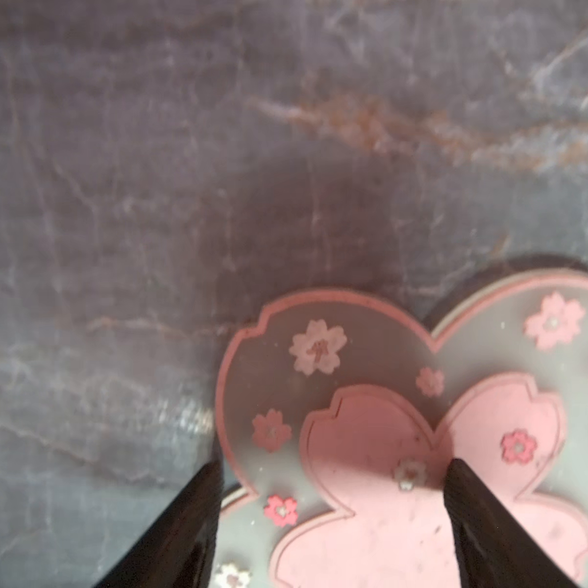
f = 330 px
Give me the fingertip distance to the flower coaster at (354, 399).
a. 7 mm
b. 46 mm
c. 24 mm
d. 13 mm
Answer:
c
